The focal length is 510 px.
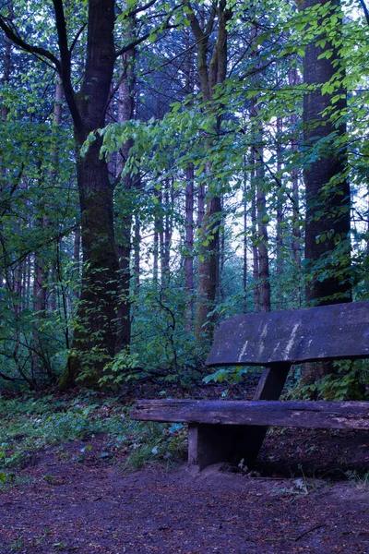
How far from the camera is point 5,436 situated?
6.60 meters

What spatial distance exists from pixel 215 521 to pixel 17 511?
1414mm

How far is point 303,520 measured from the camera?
3143 mm

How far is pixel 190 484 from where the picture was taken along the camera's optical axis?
4262 millimetres

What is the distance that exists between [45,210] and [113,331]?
270cm

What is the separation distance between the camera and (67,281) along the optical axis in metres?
8.13

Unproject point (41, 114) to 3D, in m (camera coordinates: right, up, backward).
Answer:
(-4.28, 4.86, -15.24)

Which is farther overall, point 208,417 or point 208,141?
point 208,141

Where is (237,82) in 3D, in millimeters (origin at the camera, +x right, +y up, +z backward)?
(584, 2137, -5621)

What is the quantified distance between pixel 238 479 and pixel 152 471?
0.88 meters

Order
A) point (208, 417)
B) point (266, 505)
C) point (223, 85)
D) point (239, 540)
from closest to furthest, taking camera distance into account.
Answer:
point (239, 540)
point (266, 505)
point (208, 417)
point (223, 85)

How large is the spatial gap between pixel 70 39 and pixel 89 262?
320 inches

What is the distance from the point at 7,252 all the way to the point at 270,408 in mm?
7312

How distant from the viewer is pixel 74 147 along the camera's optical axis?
10.2 meters

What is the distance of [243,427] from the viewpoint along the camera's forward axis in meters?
4.58

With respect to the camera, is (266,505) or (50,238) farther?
(50,238)

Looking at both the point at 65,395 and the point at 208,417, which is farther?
the point at 65,395

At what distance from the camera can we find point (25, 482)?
4.61 m

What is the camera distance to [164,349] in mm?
7539

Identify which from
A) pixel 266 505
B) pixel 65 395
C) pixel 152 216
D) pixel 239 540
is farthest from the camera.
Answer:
pixel 152 216

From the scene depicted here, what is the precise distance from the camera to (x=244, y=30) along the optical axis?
17.0 metres

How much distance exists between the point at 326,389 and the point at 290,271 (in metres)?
2.95

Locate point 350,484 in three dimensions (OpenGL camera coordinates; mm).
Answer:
(1177, -1472, -3631)
